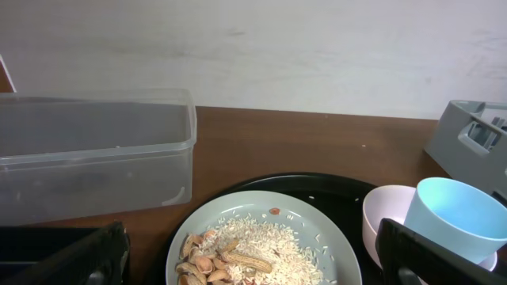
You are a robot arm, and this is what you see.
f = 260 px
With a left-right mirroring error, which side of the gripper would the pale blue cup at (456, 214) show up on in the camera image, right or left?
left
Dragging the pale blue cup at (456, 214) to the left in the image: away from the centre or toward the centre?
toward the centre
